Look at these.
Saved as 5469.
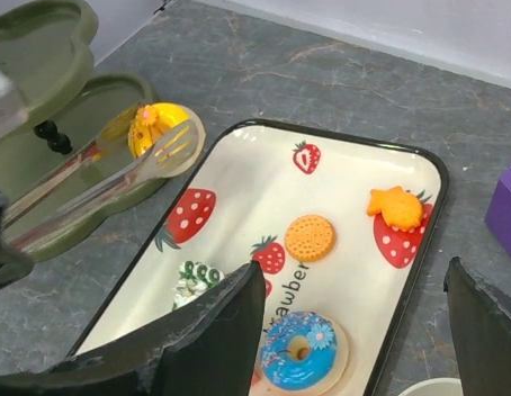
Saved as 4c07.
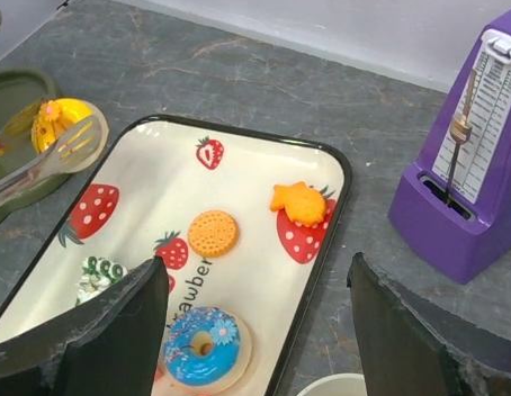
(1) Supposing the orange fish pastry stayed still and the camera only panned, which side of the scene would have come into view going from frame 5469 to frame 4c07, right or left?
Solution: right
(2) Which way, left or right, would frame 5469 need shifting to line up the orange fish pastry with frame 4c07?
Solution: left
